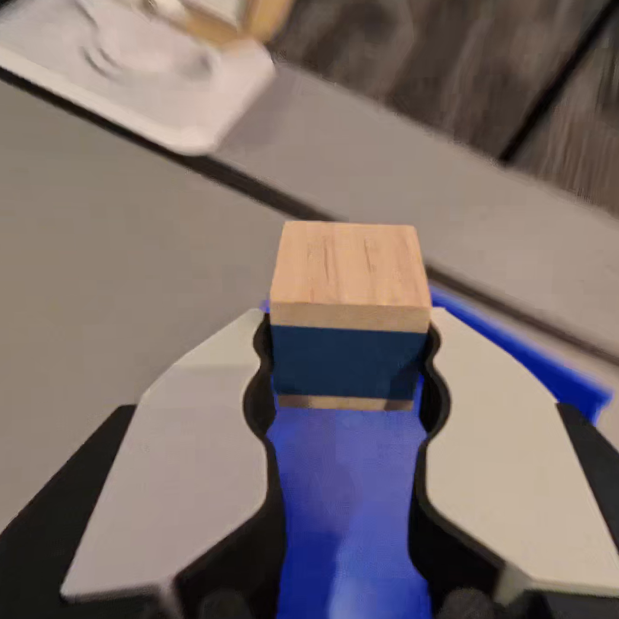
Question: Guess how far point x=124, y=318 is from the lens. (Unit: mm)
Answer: 369 millimetres

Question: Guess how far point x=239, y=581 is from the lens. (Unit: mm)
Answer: 70 millimetres

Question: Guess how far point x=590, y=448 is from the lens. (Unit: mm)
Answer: 78 millimetres

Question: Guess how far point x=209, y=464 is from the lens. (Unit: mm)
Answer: 81 millimetres

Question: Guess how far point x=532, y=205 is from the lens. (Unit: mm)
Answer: 484 millimetres

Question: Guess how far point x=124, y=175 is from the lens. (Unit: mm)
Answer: 428 millimetres

